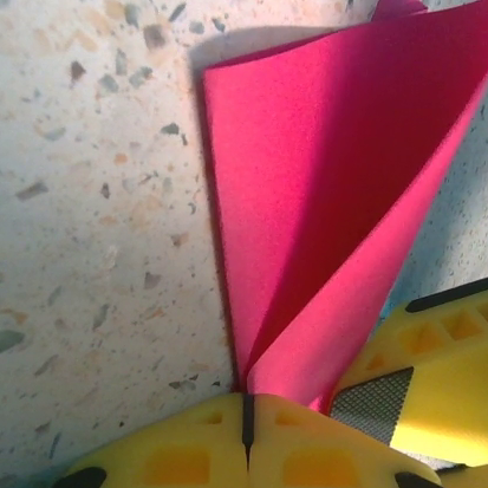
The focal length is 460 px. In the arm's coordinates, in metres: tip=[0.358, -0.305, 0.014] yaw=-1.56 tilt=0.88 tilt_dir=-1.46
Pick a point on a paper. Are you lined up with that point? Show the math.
Paper: pixel (339, 203)
Spot straight below the gripper: (235, 410)
Error right in the picture ~ 0.021 m
Error up in the picture ~ 0.041 m
Picture right, in the arm's axes = (cos(yaw), sin(yaw)) = (cos(-1.56), sin(-1.56)) = (0.011, -1.000)
Picture up, in the arm's axes = (-sin(yaw), cos(yaw)) = (1.000, 0.011)
Move = error right * picture right + error up * picture up = 0.021 * (0.011, -1.000) + 0.041 * (1.000, 0.011) = (0.041, -0.021) m
Target = tip + move = (0.358, -0.305) + (0.041, -0.021) = (0.399, -0.326) m
Distance to move = sqrt(0.041**2 + (-0.021)**2) = 0.046 m
Lined up (within 0.02 m)? 0.046 >= 0.02, so no
